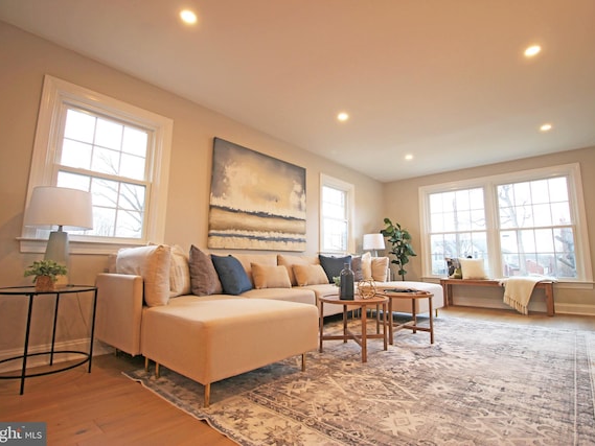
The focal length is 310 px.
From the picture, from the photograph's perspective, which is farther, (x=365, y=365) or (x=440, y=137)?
(x=440, y=137)

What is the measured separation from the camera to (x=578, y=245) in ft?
15.5

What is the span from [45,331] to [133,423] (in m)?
1.48

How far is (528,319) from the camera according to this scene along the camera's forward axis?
4205 mm

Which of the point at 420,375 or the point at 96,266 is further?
the point at 96,266

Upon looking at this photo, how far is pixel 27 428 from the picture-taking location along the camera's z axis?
147cm

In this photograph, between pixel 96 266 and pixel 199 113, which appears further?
pixel 199 113

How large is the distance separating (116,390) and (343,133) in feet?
12.2

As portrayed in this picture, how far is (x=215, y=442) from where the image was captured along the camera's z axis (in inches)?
52.0

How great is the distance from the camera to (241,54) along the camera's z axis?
272cm

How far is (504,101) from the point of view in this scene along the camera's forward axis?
3388 millimetres

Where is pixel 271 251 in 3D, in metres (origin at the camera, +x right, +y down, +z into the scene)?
(-0.35, 0.38, 4.24)

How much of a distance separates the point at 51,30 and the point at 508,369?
4.24m

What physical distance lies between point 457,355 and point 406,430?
1.39 meters

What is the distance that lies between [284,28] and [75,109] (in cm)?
192

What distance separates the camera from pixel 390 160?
17.9 feet

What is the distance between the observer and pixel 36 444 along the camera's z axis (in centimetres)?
136

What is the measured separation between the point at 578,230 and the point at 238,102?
17.7 ft

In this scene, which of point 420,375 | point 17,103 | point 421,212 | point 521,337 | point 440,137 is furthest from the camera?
point 421,212

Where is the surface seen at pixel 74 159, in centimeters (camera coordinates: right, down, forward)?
(-190, -55, 274)

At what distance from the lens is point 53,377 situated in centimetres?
212

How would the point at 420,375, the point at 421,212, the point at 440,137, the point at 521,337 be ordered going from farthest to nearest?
the point at 421,212 > the point at 440,137 > the point at 521,337 > the point at 420,375

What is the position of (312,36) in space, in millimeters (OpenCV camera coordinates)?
(120, -1488, 2472)
